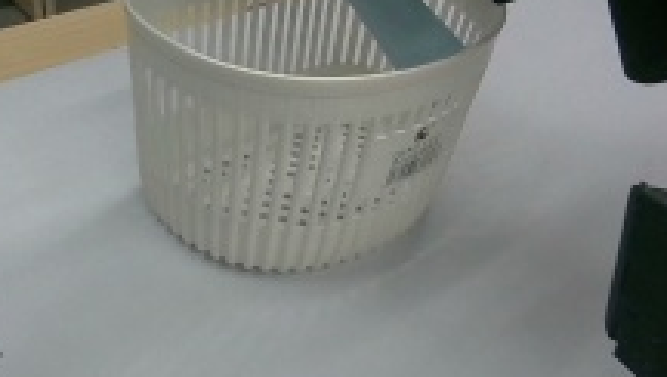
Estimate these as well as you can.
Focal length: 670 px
**Camera distance of point (554, 224) (centimeters)?**
34.8 centimetres.

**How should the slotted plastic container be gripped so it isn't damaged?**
Grip it gently by its rim so the thin slotted sides don't bend.

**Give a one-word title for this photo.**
Basket

**How far is the point @ (393, 10) from me, looking through this camera (centimeters)?**
26.8 centimetres.

**I want to know how far point (464, 304) is from the camera. (Unit: centimeters)**
29.7 centimetres.

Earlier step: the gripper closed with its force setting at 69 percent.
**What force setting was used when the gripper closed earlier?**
69 percent

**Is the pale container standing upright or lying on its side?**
It is standing upright.

**How far is point (504, 84) from me, looking through this camera (centimeters)?**
44.7 centimetres.

